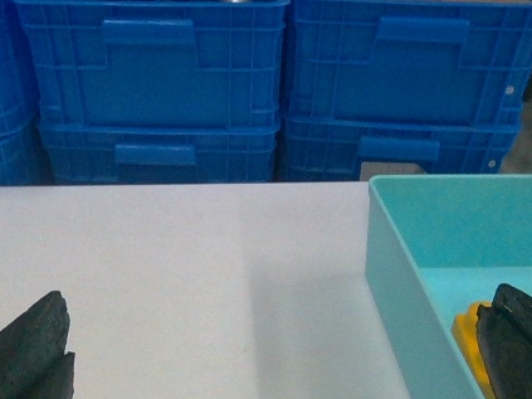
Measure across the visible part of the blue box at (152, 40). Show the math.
Physical size: about 29.2 cm
Endpoints: (29, 40), (280, 42)
Size in the image = sqrt((280 - 29)^2 + (42 - 40)^2) = 251 px
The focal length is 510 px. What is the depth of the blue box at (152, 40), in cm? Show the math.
Depth = focal length * physical size / size in the image = 510 * 29.2 / 251 = 59.3 cm
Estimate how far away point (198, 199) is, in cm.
60.0
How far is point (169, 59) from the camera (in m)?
0.599
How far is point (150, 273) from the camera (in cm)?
48.7
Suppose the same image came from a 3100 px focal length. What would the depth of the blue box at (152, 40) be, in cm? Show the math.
Depth = focal length * physical size / size in the image = 3100 * 29.2 / 251 = 360.6 cm
